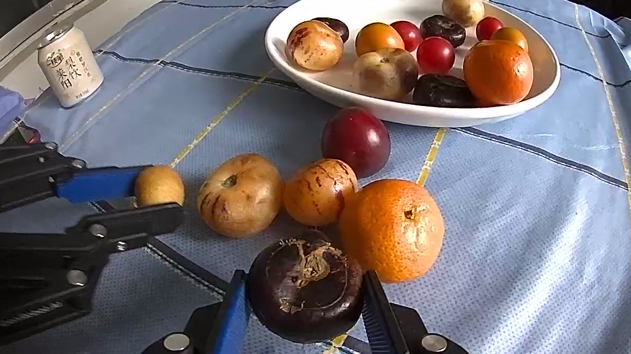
Grasp planning: width of the dark fruit in cm? Roughly is fine. Say it as you would aloud. Four centimetres.
